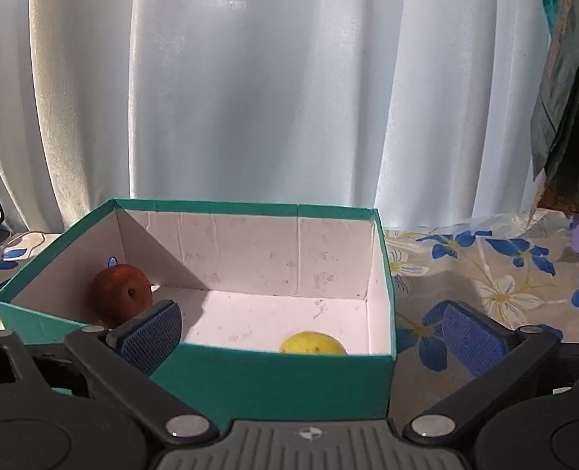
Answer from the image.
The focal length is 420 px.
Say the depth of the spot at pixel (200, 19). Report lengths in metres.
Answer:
Maybe 0.444 metres.
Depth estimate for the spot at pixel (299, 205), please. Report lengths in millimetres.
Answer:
The depth is 403 millimetres.
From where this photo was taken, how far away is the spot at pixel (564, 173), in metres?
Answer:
Close to 0.370 metres.
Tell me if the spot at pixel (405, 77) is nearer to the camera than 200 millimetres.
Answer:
nope
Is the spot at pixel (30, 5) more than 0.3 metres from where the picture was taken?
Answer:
yep
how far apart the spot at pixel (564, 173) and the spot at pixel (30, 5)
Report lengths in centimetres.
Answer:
I'd say 66.5 centimetres.
